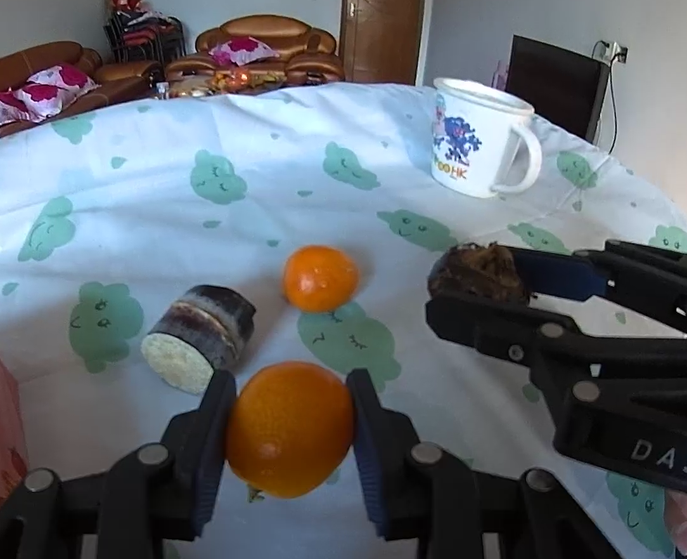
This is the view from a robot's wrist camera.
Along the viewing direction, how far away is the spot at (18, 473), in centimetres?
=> 9.6cm
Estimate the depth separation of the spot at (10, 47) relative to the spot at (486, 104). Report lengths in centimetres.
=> 144.1cm
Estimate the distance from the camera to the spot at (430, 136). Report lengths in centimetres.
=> 40.4cm
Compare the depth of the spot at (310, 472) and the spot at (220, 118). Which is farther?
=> the spot at (220, 118)
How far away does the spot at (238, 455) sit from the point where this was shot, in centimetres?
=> 8.8cm
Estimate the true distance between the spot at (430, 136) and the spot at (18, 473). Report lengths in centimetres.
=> 44.7cm
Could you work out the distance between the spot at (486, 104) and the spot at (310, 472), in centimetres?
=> 30.7cm
